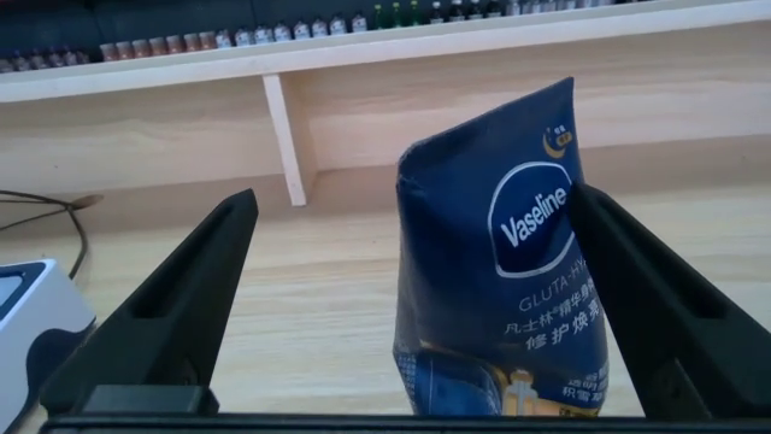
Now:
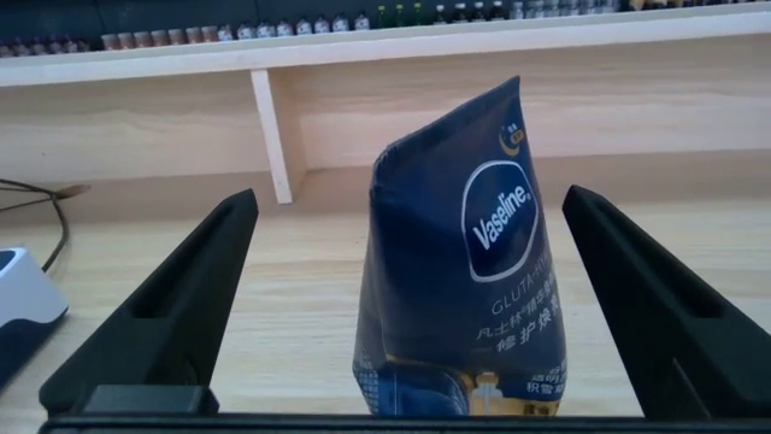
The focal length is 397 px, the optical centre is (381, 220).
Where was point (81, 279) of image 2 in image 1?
[104, 287]
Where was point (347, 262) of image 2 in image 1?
[367, 261]
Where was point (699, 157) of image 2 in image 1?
[707, 144]
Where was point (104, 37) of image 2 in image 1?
[102, 47]
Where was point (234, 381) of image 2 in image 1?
[263, 382]
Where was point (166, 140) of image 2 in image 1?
[177, 147]
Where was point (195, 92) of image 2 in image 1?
[205, 98]
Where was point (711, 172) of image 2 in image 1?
[720, 159]
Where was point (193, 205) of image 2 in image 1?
[207, 211]
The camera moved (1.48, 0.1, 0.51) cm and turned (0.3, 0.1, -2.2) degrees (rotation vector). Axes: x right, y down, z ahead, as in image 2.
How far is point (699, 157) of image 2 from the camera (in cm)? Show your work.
In image 1: (707, 144)
Lens distortion: small
With the camera's turn undone = (707, 144) rotated by (-0.3, -0.1, 2.2) degrees = (708, 159)
Disparity in x = 708 - 699 = 9 px, too small to triangulate
Depth ~ 46.9 cm
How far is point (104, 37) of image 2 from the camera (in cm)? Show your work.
In image 1: (102, 47)
Lens distortion: small
With the camera's turn undone = (102, 47) rotated by (-0.3, -0.1, 2.2) degrees = (108, 39)
Disparity in x = 108 - 104 = 4 px, too small to triangulate
Depth ~ 171.8 cm
